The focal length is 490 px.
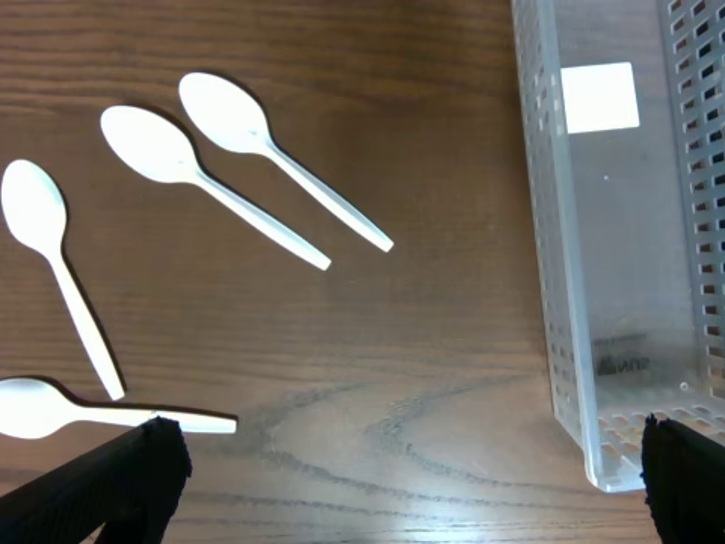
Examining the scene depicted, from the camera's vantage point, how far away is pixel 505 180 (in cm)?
32.2

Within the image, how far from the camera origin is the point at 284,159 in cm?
32.8

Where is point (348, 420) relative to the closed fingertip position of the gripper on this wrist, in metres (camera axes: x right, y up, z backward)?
(-0.017, -0.063, -0.228)

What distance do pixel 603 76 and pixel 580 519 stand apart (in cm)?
29.9

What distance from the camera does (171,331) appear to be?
0.331 meters

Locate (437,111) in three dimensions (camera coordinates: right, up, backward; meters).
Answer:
(0.051, 0.108, -0.325)

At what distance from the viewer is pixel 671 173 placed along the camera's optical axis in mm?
314

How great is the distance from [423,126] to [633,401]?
0.762 ft

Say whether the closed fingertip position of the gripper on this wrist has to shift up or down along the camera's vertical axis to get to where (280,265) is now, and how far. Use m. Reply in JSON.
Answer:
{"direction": "up", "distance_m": 0.038}

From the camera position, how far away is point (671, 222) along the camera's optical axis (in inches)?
12.33

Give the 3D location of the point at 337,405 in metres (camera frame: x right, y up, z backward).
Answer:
(-0.015, -0.087, -0.324)

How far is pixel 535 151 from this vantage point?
0.972 ft

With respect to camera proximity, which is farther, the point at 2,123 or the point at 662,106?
the point at 2,123

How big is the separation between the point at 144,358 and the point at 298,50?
226 mm

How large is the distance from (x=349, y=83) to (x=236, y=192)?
0.341 ft

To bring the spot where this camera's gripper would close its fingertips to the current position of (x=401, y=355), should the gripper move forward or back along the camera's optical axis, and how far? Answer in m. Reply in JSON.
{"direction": "forward", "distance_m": 0.228}

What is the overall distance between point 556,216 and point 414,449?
17.5 cm

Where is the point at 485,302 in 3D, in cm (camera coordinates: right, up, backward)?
(8.2, -2.1, -32.0)

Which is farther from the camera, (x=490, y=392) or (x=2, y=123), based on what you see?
(x=2, y=123)

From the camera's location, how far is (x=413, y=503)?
1.047 ft

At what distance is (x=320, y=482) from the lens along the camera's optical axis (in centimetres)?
32.3

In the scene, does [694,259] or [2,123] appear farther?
[2,123]

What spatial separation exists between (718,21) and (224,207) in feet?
1.057

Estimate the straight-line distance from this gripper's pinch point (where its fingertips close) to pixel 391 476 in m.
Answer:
0.247

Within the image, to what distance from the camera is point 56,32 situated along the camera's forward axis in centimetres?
34.0
